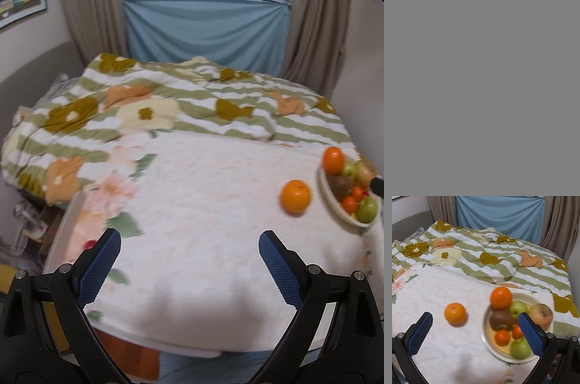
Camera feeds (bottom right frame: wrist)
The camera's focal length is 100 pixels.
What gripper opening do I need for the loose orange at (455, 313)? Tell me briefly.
In reality, the loose orange at (455, 313) is 59 mm wide.
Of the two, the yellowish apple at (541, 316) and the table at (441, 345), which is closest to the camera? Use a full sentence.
Between the yellowish apple at (541, 316) and the table at (441, 345), the one closer to the camera is the yellowish apple.
